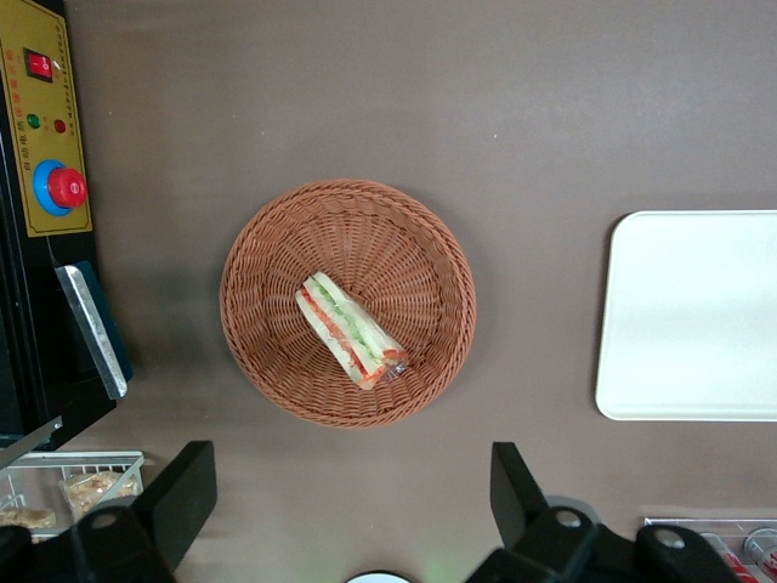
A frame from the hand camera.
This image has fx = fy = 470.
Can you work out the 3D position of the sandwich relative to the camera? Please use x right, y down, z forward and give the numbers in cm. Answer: -2.7, 5.5, 48.7
